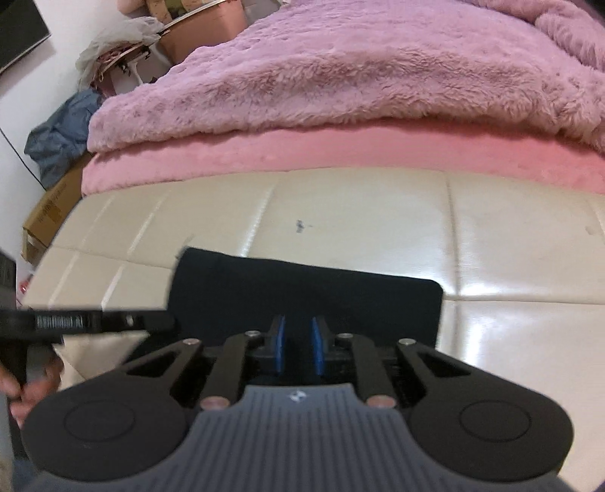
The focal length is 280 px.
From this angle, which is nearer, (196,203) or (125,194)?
(196,203)

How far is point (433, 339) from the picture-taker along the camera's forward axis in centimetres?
17.0

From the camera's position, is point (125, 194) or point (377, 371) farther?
point (125, 194)

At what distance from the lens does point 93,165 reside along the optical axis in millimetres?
592

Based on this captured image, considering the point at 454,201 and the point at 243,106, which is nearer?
the point at 454,201

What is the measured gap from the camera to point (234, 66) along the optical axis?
0.36 m

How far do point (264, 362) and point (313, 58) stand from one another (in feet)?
1.21

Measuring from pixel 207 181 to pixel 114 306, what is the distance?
0.22 meters

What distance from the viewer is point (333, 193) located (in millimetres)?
299

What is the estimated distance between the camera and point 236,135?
0.40 m

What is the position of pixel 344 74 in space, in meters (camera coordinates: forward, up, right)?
(0.303, 0.227, 0.057)

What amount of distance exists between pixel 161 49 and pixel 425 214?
6.909 feet

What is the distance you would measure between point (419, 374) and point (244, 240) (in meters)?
0.25

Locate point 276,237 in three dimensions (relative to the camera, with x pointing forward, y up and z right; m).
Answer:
(0.285, 0.017, -0.023)

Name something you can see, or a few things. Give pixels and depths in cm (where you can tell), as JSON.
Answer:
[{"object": "fluffy pink blanket", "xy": [359, 76], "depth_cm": 29.8}, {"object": "cardboard box", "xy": [49, 212]}, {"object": "pants", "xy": [303, 288]}]

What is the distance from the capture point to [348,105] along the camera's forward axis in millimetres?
316

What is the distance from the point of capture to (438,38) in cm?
31.3

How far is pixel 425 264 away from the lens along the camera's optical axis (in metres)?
0.22
